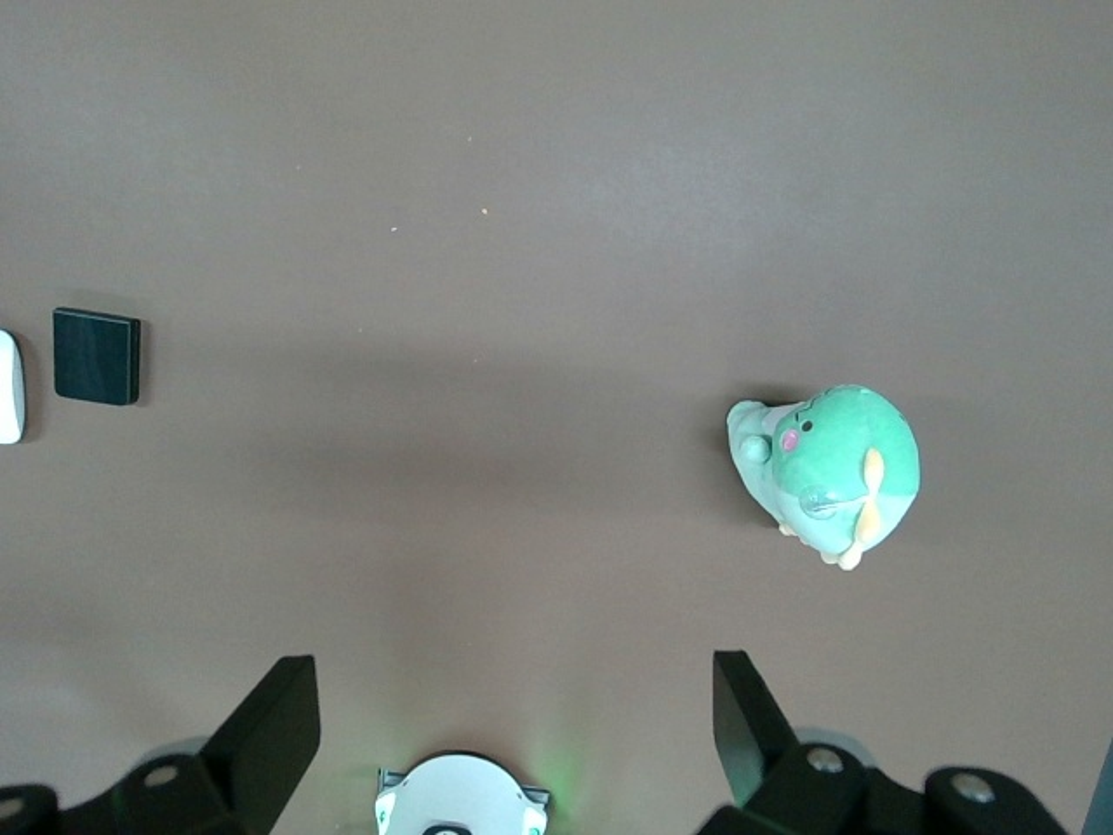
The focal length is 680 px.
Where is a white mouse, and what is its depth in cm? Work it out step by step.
Pixel: (13, 416)
Edge pixels: (12, 338), (12, 442)
Span in the image = 442 - 338 = 104 px
Physical span ~ 10.2 cm
Depth = focal length * physical span / span in the image = 680 * 10.2 / 104 = 66.7 cm
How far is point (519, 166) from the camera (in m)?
0.59
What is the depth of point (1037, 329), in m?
0.60
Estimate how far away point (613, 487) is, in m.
0.65
